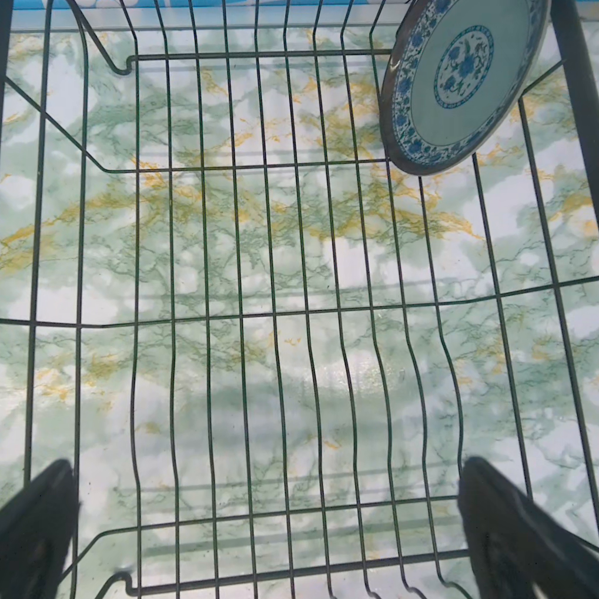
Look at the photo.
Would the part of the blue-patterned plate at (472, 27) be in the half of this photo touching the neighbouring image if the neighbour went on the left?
No
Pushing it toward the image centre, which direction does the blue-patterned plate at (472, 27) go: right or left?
Left
